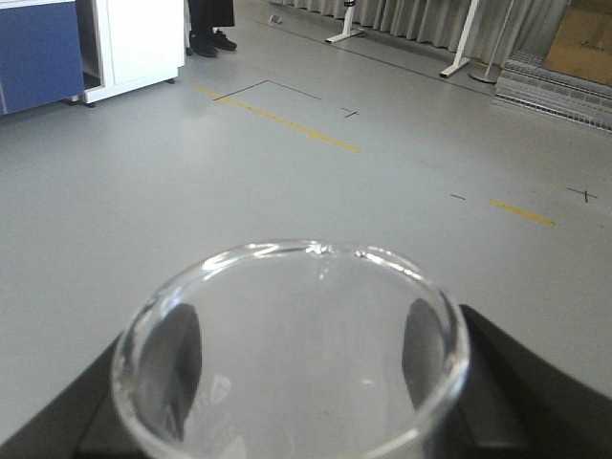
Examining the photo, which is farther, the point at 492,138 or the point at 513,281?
the point at 492,138

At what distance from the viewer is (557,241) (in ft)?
6.526

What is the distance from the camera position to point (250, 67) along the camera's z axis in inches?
128.78

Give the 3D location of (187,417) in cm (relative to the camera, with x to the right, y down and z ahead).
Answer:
(-2.9, 5.1, 12.0)

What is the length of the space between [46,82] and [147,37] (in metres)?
0.604

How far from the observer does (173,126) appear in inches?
93.30

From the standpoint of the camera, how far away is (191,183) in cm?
196.8

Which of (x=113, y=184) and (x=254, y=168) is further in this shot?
(x=254, y=168)

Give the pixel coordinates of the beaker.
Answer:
(292, 355)

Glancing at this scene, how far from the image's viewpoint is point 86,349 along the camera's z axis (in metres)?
1.250

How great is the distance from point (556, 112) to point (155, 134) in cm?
267.8

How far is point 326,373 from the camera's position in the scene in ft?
0.578

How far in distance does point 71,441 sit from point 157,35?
281.4cm

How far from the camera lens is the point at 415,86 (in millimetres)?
3413

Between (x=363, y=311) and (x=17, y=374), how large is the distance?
1312 millimetres

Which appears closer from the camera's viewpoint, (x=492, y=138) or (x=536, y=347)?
(x=536, y=347)

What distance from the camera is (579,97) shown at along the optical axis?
3.286m

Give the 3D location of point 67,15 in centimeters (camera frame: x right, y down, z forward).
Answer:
(-106.4, -89.0, 213.1)
